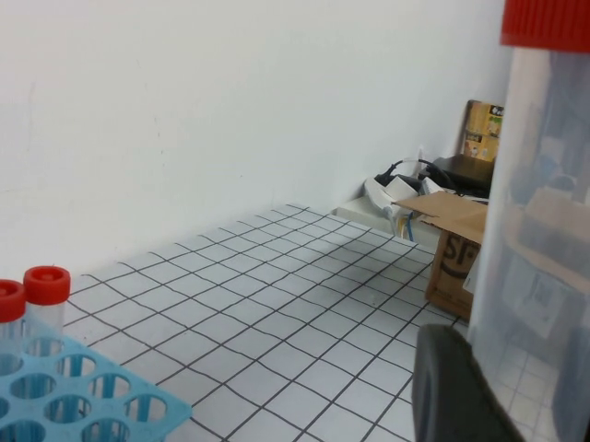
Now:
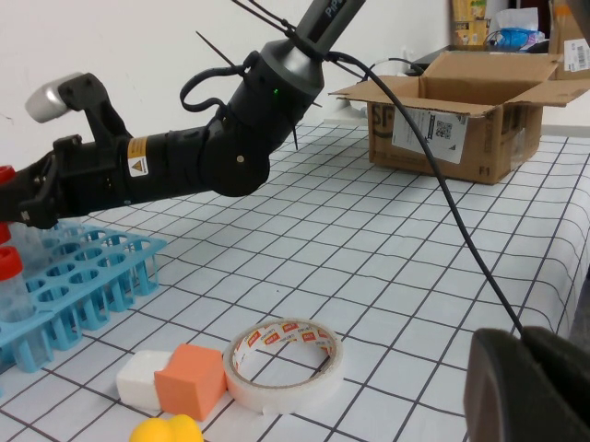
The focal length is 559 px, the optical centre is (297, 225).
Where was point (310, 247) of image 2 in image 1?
[376, 436]
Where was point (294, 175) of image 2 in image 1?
[331, 292]
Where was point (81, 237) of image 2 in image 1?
[55, 362]
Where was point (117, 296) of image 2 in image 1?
out of view
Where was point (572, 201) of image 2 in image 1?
out of view
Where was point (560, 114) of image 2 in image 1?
out of view
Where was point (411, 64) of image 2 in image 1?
[425, 166]
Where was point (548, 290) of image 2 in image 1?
out of view
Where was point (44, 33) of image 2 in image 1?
[72, 46]
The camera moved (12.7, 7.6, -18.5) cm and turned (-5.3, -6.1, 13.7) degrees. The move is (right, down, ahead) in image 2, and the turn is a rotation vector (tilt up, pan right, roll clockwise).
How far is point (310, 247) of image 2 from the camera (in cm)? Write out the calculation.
Same point in image 1: (376, 436)
Lens distortion: small
Corrected for the turn = (376, 436) rotated by (5.3, 6.1, -13.7) degrees = (476, 352)
Shift in x = 476 - 310 = 166 px
Pixels from centre = 476 - 297 = 179 px
Depth = (focal length * move right - pixels from centre * move ahead) / shift = (559 * 12.7 - 179 * (-18.5)) / 166 = (7099.3 - (-3311.5)) / 166 = 10410.8 / 166 = 62.7 cm
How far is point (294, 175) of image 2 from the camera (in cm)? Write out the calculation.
Same point in image 1: (331, 292)
Lens distortion: small
Corrected for the turn = (331, 292) rotated by (5.3, 6.1, -13.7) degrees = (399, 224)
Shift in x = 399 - 294 = 105 px
Pixels from centre = 399 - 297 = 102 px
Depth = (focal length * move right - pixels from centre * move ahead) / shift = (559 * 12.7 - 102 * (-18.5)) / 105 = (7099.3 - (-1887)) / 105 = 8986.3 / 105 = 85.6 cm
